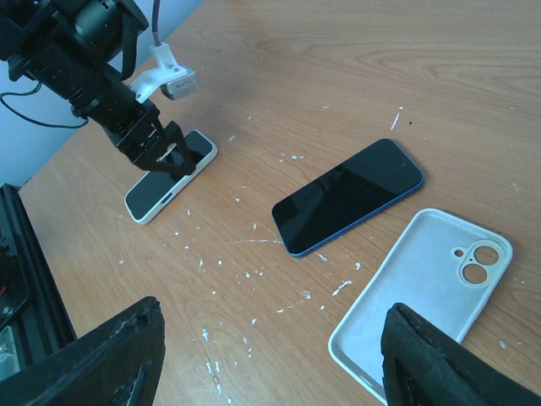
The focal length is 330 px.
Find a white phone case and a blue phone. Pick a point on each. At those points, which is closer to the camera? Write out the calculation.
White phone case: pixel (419, 275), depth ≈ 26.8 cm
Blue phone: pixel (378, 177), depth ≈ 32.5 cm
Compare the depths: 26.8 < 32.5
Answer: white phone case
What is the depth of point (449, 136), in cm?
32.1
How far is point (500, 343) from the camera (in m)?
0.23
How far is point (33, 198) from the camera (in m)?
0.65
